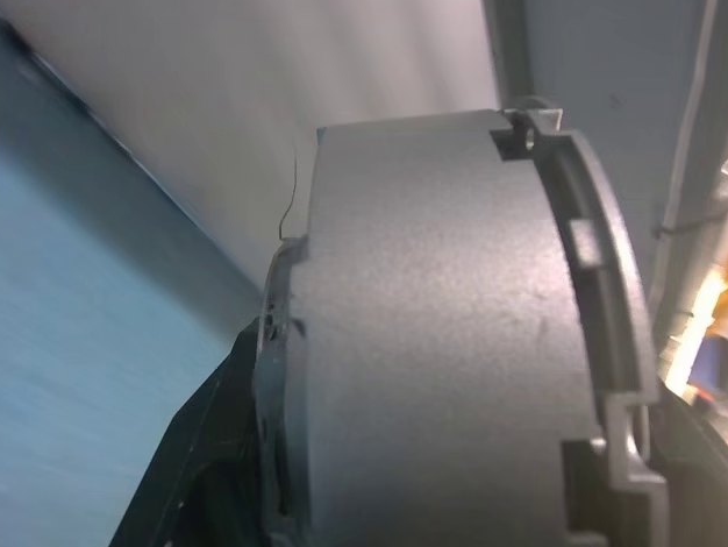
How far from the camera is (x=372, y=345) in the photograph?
0.06m

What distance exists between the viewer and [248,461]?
0.210ft

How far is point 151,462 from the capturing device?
64mm

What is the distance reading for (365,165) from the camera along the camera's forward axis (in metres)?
0.07

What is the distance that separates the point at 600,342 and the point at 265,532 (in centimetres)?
5.4

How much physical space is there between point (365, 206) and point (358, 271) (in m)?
0.01

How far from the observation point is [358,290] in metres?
0.06

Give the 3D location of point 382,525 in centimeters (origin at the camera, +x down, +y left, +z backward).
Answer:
(3.2, -0.2, -5.8)

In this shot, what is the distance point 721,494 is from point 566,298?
3.4 centimetres

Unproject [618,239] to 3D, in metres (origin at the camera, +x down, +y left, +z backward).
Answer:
(-0.005, -0.035, -0.063)

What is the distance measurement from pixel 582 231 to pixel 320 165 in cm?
4.0

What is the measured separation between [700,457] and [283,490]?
2.31 inches

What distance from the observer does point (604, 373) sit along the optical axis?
0.204 ft

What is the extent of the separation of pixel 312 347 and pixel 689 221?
0.33m

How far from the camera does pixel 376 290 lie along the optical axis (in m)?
0.06

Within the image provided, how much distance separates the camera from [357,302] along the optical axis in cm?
6.1

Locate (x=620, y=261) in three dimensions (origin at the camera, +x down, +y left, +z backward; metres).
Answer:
(-0.002, -0.035, -0.062)

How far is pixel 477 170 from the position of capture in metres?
0.07
